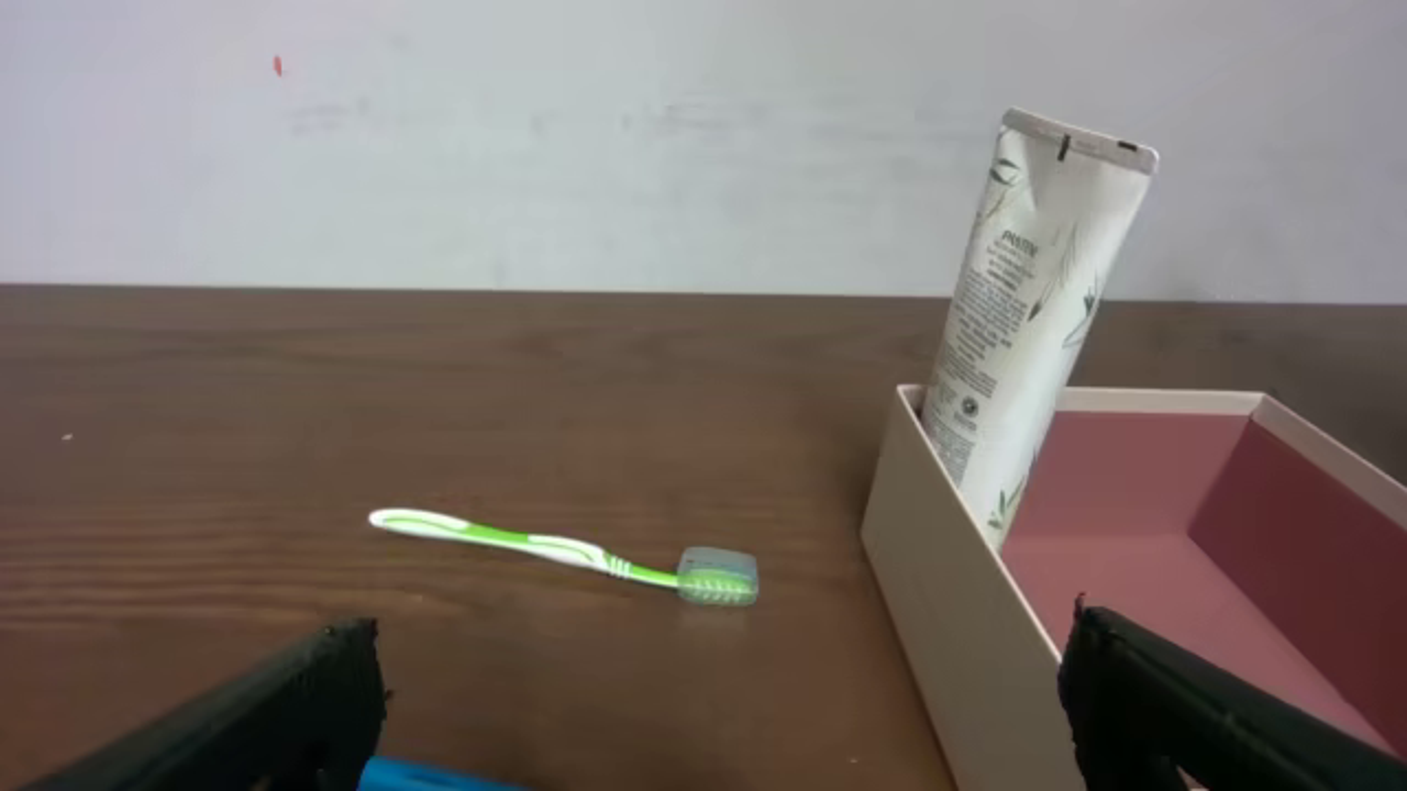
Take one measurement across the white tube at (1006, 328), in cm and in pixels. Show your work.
Physical size ≈ 5.0 cm
Endpoints: (951, 313), (1077, 349)
Size in pixels = √((1077 − 951)² + (349 − 313)²) = 131 px
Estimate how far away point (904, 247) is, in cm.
62.8
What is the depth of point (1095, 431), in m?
0.339
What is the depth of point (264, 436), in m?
0.406
